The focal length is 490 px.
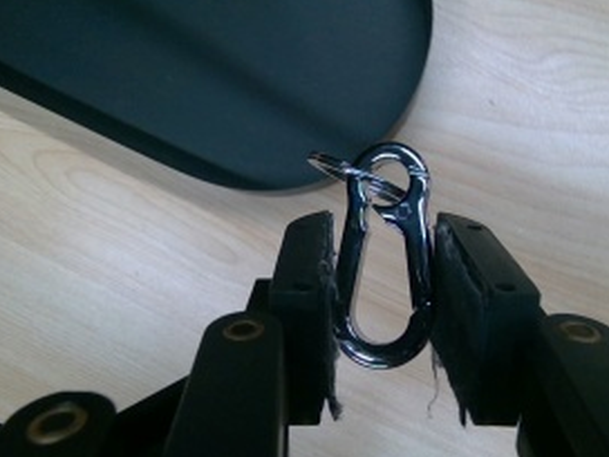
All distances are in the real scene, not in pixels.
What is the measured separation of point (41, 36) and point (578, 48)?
0.903ft

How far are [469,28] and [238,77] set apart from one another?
0.385 ft

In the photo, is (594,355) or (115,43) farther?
(115,43)

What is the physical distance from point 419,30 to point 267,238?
5.03 inches

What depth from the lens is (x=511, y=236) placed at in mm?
228

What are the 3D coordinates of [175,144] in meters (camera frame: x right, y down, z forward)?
(-0.065, -0.043, 0.256)

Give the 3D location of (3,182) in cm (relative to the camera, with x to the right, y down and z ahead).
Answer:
(-16.1, -2.4, 27.4)

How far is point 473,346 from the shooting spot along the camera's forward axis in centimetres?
7.8

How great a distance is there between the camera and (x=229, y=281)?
0.828 feet

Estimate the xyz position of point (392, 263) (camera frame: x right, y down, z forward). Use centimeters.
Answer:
(4.4, 1.7, 23.7)

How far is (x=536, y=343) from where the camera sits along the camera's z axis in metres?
0.071

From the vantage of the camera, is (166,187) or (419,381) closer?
(419,381)

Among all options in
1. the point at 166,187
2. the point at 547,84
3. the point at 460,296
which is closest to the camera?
the point at 460,296

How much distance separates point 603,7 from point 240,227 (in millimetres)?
207

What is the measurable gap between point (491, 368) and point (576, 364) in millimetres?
15

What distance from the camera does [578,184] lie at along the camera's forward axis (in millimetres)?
223

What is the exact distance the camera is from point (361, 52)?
9.50 inches

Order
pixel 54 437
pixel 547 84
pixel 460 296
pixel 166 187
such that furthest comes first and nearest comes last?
pixel 166 187
pixel 547 84
pixel 460 296
pixel 54 437

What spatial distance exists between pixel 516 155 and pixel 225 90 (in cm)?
14.9

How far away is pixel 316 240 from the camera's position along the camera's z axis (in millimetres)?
97

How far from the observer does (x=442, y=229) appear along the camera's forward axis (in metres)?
0.098

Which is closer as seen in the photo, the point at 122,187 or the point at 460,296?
the point at 460,296

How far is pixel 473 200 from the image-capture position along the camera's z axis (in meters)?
0.231
